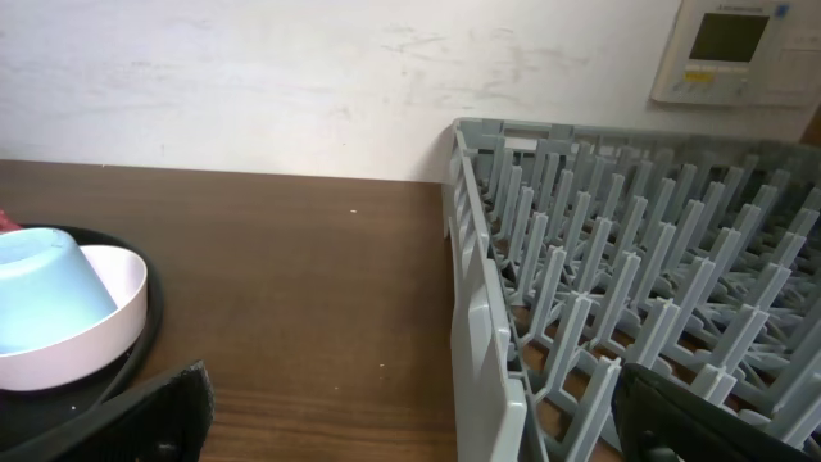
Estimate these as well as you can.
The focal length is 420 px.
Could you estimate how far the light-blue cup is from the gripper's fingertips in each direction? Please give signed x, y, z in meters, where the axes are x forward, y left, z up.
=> 0.170, 0.225, -0.010
